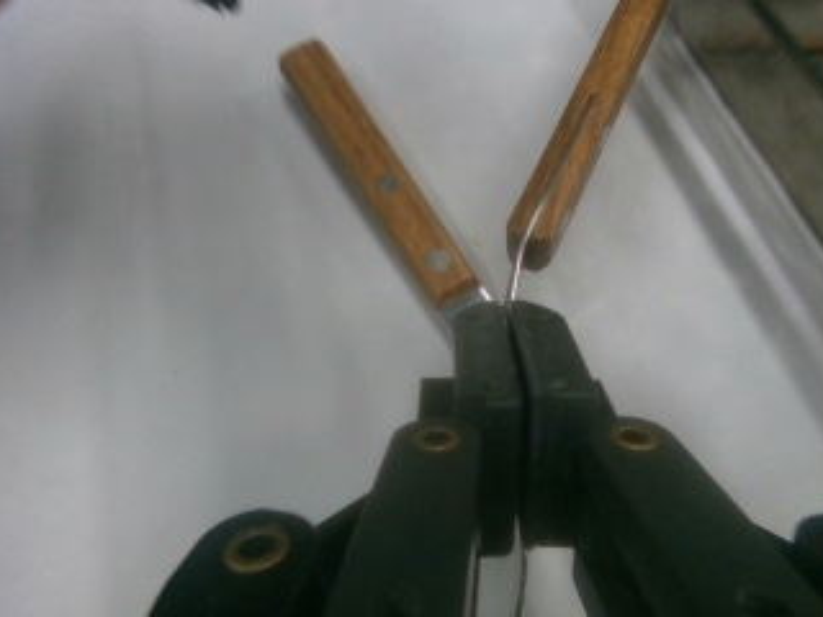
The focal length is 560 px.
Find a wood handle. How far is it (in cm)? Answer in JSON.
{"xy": [441, 271], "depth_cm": 13.9}
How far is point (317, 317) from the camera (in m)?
0.146
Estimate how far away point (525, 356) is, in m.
0.085
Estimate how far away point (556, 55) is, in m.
0.178
